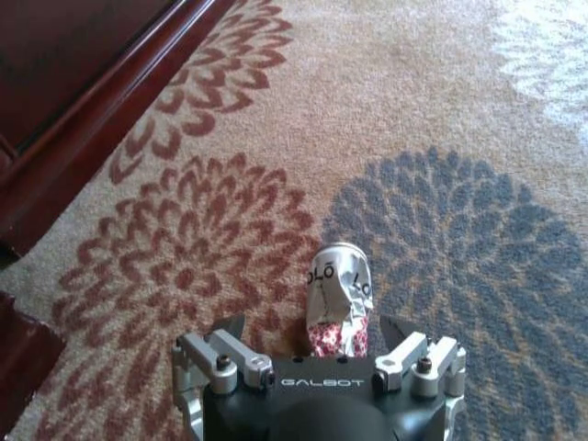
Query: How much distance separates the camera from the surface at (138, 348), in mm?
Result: 282mm.
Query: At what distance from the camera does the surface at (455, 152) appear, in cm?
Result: 36cm.
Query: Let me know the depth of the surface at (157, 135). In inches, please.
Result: 18in.
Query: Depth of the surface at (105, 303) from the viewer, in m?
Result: 0.31m.
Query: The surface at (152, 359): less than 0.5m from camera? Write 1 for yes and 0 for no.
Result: 1
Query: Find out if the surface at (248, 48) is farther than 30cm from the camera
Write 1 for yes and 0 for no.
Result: 1
